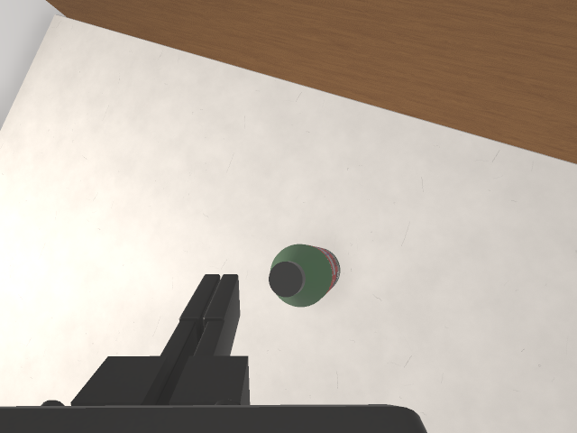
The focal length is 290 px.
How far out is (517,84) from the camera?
1104 mm

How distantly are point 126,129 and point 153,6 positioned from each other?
152.8cm

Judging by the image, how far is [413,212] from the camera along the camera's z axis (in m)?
0.404

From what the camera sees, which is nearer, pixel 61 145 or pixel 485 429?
pixel 485 429

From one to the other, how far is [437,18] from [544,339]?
1.342 meters

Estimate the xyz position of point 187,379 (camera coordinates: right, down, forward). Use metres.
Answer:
(-0.025, 0.040, 0.071)

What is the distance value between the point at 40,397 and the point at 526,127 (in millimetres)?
1582

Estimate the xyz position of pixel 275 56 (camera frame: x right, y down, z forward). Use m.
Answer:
(-0.062, -0.762, 1.382)

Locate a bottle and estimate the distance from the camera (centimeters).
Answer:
(294, 276), 24.6 centimeters

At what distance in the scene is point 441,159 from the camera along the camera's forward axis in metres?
0.404

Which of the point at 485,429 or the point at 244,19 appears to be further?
the point at 244,19

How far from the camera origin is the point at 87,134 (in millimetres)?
573

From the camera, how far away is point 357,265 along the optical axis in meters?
0.414

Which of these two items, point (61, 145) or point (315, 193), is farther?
point (61, 145)

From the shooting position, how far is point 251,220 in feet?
1.519

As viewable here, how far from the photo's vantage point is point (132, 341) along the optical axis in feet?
1.600

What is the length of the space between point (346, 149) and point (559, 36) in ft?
4.175

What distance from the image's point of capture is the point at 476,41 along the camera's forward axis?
1.163 meters
